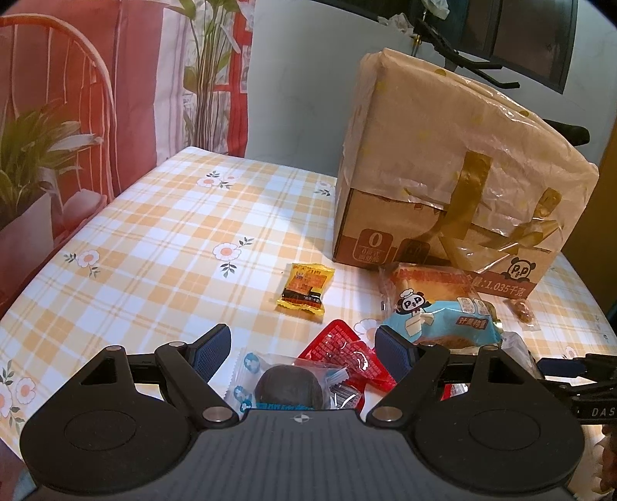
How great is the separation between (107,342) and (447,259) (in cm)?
34.7

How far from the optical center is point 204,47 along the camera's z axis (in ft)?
1.527

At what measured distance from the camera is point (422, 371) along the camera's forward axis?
78 millimetres

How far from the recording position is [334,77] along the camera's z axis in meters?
1.167

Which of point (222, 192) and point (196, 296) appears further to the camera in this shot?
point (222, 192)

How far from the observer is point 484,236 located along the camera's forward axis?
0.838ft

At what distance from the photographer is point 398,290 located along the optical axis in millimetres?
253

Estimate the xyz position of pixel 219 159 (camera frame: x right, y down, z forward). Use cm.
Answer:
(-15.2, -18.9, 50.1)

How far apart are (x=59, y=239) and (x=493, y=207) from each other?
21.28 inches

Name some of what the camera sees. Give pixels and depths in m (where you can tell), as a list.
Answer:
- red packet (347, 357): 0.211 m
- clear wrapper (287, 385)
- checked tablecloth (154, 239): 0.304 m
- small yellow packet (306, 287): 0.266 m

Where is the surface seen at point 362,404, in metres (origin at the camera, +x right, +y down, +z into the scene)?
(0.046, 0.108, 0.194)

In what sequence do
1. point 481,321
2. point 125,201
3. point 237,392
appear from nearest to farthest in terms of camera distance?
point 237,392
point 481,321
point 125,201

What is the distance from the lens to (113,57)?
0.271 metres

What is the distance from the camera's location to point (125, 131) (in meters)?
0.377

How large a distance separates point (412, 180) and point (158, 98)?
0.462m

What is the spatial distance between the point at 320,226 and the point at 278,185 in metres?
0.120

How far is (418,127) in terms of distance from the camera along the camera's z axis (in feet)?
0.696
